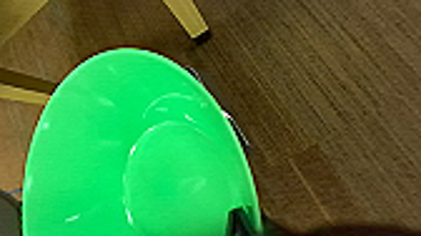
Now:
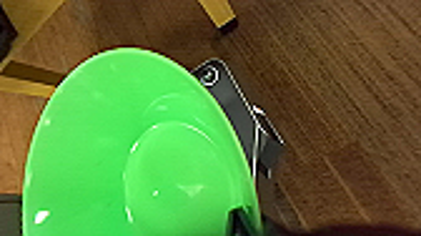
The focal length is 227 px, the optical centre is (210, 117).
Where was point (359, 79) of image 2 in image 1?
[317, 88]
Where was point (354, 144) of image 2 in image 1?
[314, 147]
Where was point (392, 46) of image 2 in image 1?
[344, 59]
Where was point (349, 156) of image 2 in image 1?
[310, 158]
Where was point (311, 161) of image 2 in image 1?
[278, 164]
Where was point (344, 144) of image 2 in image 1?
[306, 147]
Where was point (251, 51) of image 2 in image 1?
[224, 61]
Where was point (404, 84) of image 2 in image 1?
[355, 93]
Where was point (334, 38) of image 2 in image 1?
[296, 51]
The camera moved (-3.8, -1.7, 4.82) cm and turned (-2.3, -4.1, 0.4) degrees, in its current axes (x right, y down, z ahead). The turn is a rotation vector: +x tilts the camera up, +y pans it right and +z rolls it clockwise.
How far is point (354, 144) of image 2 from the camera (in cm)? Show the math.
In image 1: (314, 147)
Lens distortion: small
Corrected for the turn = (314, 147) rotated by (2.3, 4.1, -0.4) degrees = (334, 138)
Disparity in x = 334 − 354 = -20 px
Pixels from centre = 334 − 210 = 124 px
Depth = (focal length × move right − pixels from centre × move ahead) ÷ disparity = (227 × (-3.8) − 124 × 4.82) ÷ (-20) = (-862.6 − 597.68) ÷ (-20) = -1460.28 ÷ (-20) = 73.0 cm
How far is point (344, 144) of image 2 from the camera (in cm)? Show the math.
In image 1: (306, 147)
Lens distortion: small
Corrected for the turn = (306, 147) rotated by (2.3, 4.1, -0.4) degrees = (325, 138)
Disparity in x = 325 − 344 = -19 px
Pixels from centre = 325 − 210 = 115 px
Depth = (focal length × move right − pixels from centre × move ahead) ÷ disparity = (227 × (-3.8) − 115 × 4.82) ÷ (-19) = (-862.6 − 554.3) ÷ (-19) = -1416.9 ÷ (-19) = 74.6 cm
